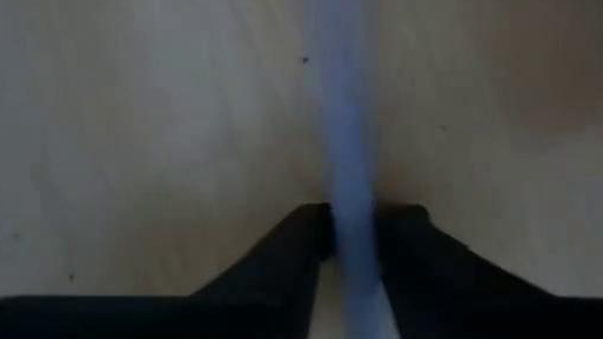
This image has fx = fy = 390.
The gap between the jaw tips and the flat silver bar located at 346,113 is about 1.4 inches.
